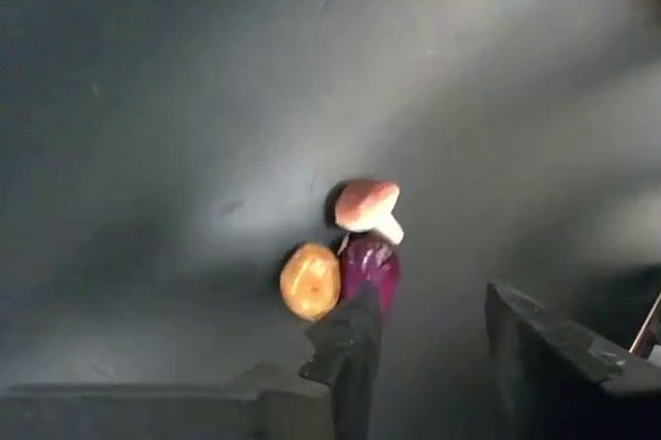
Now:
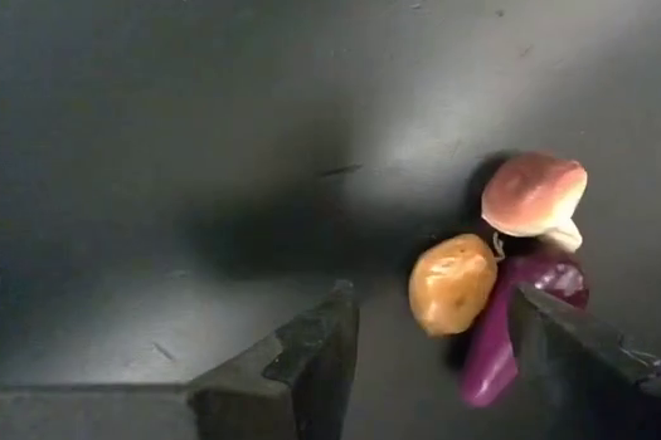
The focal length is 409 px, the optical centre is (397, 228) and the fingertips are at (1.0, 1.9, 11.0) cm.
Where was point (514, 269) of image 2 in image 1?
[347, 254]
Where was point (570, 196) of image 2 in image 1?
[388, 202]
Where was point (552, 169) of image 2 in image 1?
[375, 187]
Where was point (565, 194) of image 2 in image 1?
[384, 201]
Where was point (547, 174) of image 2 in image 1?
[372, 190]
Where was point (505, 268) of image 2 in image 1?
[342, 255]
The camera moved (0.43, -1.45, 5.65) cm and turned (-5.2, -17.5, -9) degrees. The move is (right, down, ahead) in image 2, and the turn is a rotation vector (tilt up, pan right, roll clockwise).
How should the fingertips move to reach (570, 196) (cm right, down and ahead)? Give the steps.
In image 1: (388, 202)
Lens distortion: small
With the camera's turn undone = (388, 202) rotated by (5.2, 17.5, 9) degrees = (524, 171)
Parallax in x = 524 - 570 = -46 px
Pixels from centre = 524 - 397 = 127 px
Depth = (focal length * move right - pixels from centre * move ahead) / parallax = (409 * 0.43 - 127 * 5.65) / (-46) = (175.87 - 717.55) / (-46) = -541.68 / (-46) = 11.8 cm
Right of the camera = (x - centre x) * depth / focal length = (570 - 397) * 11.8 / 409 = 5.0 cm
Down from the camera = (y - centre y) * depth / focal length = (196 - 228) * 11.8 / 409 = -0.9 cm
Offset = (right, down, depth) - fingertips = (5.0, -0.9, 11.8) - (1.0, 1.9, 11.0) = (4.0, -2.8, 0.8) cm
Between the fingers? no
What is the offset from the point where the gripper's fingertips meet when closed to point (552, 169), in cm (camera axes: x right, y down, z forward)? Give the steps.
In image 1: (375, 187)
Lens distortion: small
With the camera's turn undone = (375, 187) rotated by (5.2, 17.5, 9) degrees = (513, 154)
Parallax in x = 513 - 552 = -39 px
Pixels from centre = 513 - 397 = 116 px
Depth = (focal length * move right - pixels from centre * move ahead) / parallax = (409 * 0.43 - 116 * 5.65) / (-39) = (175.87 - 655.4) / (-39) = -479.53 / (-39) = 12.3 cm
Right of the camera = (x - centre x) * depth / focal length = (552 - 397) * 12.3 / 409 = 4.7 cm
Down from the camera = (y - centre y) * depth / focal length = (169 - 228) * 12.3 / 409 = -1.8 cm
Offset = (right, down, depth) - fingertips = (4.7, -1.8, 12.3) - (1.0, 1.9, 11.0) = (3.7, -3.7, 1.3) cm
Between the fingers? no
